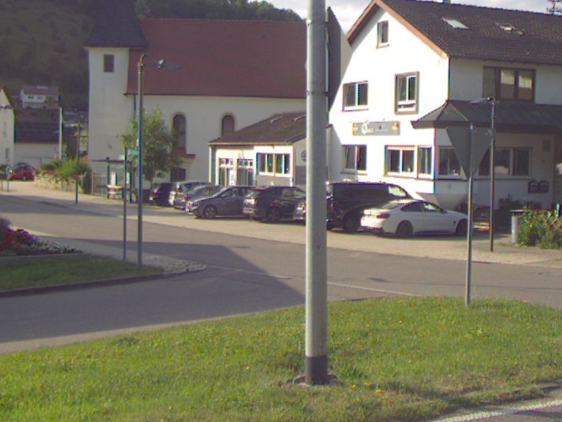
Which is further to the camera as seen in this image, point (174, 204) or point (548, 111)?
point (174, 204)

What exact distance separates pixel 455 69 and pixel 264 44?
118 feet

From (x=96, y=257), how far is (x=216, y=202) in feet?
69.2

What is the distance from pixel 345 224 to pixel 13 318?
2106cm

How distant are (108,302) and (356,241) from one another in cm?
1371

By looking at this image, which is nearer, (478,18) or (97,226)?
(97,226)

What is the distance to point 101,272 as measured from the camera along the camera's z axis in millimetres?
18022

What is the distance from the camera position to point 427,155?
34.2 meters

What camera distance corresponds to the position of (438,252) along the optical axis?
23694 millimetres

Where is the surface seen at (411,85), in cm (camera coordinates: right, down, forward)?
(573, -534, 3691)

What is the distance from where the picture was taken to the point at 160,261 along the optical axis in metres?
19.5

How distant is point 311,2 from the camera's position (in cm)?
650

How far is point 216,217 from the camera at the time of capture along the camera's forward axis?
1464 inches

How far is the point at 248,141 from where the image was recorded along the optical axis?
48.7 m

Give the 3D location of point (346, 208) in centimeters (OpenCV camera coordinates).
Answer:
(259, -10, 3368)

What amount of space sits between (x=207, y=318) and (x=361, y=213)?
20.7 m

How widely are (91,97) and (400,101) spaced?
37.5 metres

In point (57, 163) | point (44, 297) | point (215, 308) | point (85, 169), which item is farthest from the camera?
point (57, 163)

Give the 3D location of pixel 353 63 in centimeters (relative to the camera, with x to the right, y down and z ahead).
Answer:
(359, -708, 4155)

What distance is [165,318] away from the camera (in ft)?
40.0

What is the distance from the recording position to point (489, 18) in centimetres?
3970

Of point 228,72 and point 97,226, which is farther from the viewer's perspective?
point 228,72

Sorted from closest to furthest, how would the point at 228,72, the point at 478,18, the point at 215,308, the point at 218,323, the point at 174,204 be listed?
the point at 218,323, the point at 215,308, the point at 478,18, the point at 174,204, the point at 228,72
